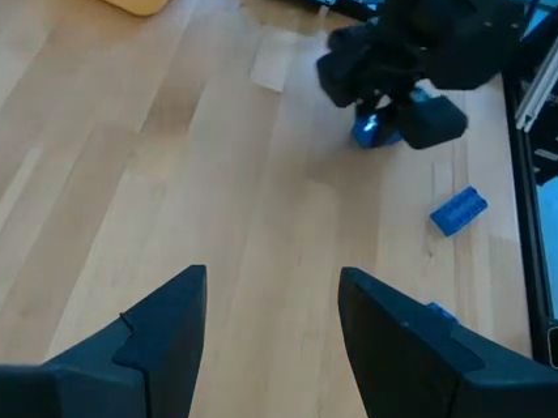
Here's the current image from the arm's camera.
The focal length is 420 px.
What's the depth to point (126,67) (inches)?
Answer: roughly 19.2 inches
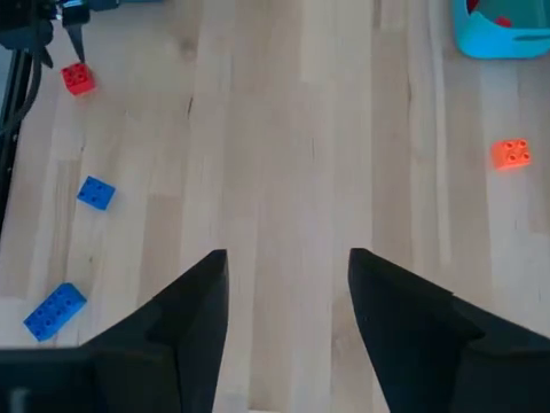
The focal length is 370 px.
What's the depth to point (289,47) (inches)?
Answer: roughly 20.3 inches
